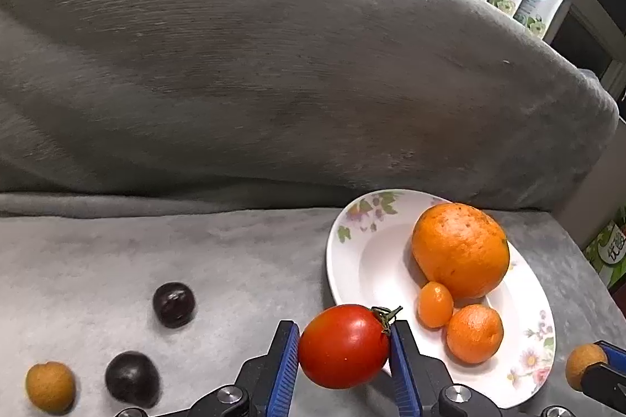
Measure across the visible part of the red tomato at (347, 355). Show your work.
Actual size ≈ 3.1 cm
Opposite edges: (346, 389), (351, 304)
Size in the image = √((351 - 346)² + (389 - 304)²) = 85 px
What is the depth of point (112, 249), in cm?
17.8
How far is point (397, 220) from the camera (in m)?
0.258
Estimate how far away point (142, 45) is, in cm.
12.5
